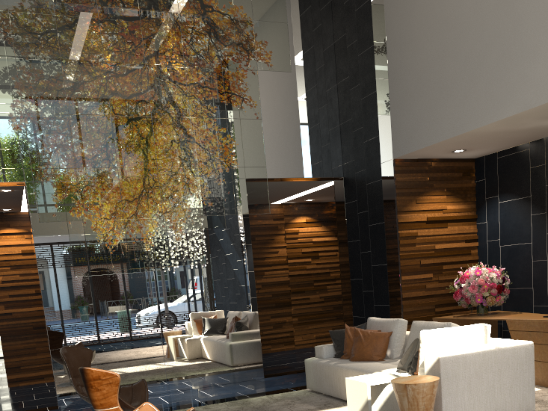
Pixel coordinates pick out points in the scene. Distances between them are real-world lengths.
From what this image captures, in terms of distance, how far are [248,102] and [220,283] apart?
2348mm

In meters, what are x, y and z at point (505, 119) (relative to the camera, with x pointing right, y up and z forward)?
(2.32, 0.84, 6.81)

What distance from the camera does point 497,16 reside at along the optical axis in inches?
273

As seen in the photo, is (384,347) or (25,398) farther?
(25,398)

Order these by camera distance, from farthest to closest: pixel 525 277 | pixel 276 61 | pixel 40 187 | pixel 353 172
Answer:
pixel 353 172, pixel 276 61, pixel 525 277, pixel 40 187

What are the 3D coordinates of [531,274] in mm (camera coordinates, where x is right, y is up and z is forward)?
(3242, -827, 8034)

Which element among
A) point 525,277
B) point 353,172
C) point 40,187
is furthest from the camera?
point 353,172

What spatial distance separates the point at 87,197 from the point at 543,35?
193 inches

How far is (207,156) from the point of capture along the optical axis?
8.21 metres

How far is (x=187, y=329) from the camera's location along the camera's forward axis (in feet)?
28.7

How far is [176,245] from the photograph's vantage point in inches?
312

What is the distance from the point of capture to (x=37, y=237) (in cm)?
823

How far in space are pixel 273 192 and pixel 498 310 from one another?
4.21 meters

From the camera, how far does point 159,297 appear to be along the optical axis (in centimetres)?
867

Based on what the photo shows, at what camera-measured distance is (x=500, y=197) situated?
8630 mm

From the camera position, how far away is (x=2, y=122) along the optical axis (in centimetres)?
742

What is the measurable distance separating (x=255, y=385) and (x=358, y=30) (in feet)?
16.2

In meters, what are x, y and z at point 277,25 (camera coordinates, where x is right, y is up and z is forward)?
(0.06, 2.12, 8.78)

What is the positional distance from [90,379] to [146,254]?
11.4 ft

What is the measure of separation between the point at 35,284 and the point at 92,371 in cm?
704

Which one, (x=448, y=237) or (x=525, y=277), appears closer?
(x=525, y=277)

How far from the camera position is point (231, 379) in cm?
887

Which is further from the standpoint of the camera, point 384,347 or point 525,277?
point 525,277
